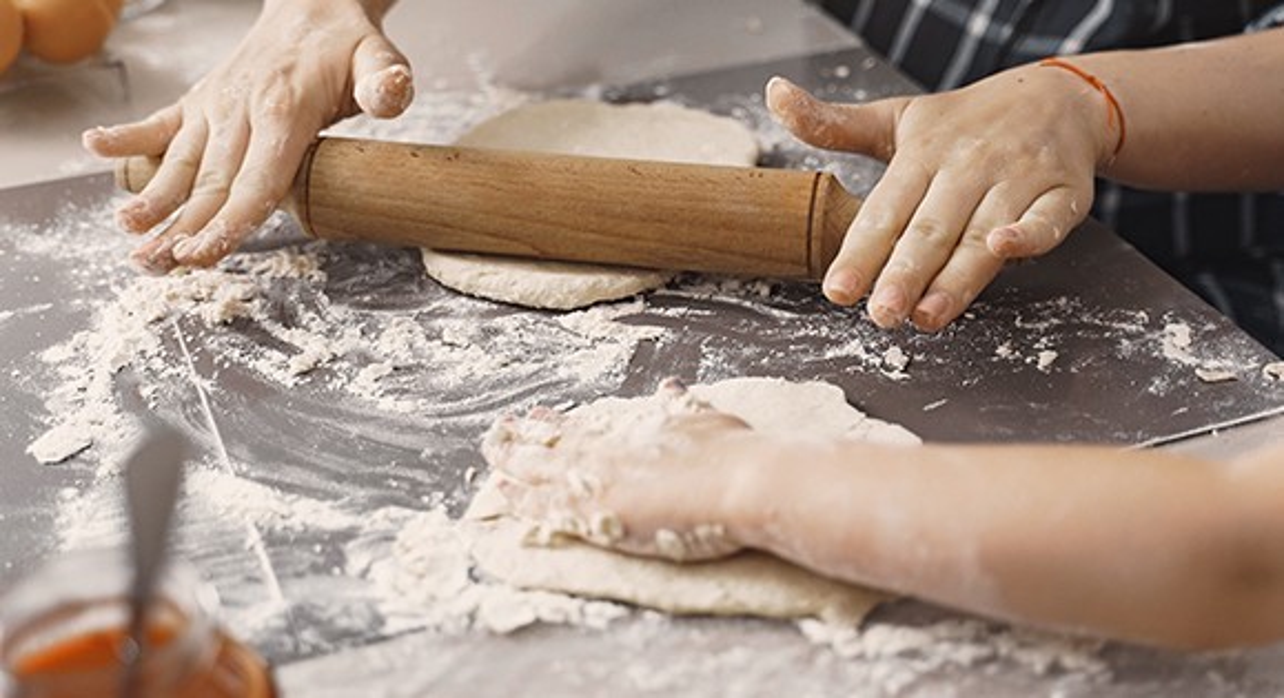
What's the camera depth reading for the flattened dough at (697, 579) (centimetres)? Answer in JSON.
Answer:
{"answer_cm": 95.6}
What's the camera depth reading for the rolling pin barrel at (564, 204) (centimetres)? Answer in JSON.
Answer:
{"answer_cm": 114.2}
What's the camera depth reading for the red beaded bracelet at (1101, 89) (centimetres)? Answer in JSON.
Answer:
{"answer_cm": 117.4}
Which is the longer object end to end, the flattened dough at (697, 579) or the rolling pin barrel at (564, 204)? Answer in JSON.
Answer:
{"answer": "rolling pin barrel"}
